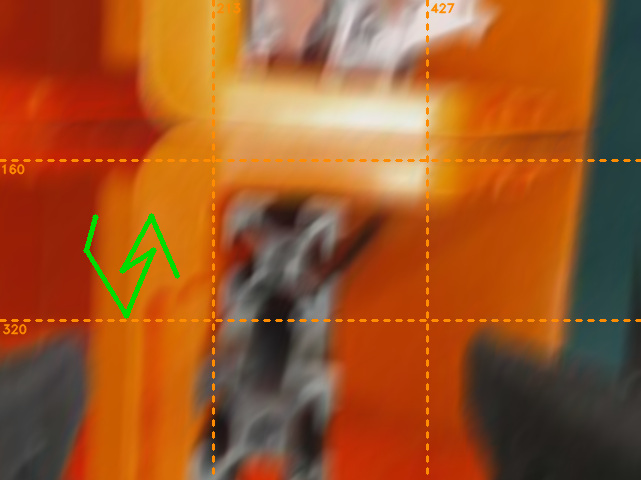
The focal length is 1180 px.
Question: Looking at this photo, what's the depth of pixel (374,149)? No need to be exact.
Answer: Maybe 21 centimetres.

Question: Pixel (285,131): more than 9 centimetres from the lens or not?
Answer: Yes.

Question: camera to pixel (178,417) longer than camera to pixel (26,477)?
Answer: Yes.

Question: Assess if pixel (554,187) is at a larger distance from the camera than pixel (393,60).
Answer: Yes.

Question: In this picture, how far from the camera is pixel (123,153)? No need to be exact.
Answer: Maybe 29 centimetres.

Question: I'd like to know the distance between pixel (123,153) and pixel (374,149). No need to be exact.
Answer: roughly 10 centimetres

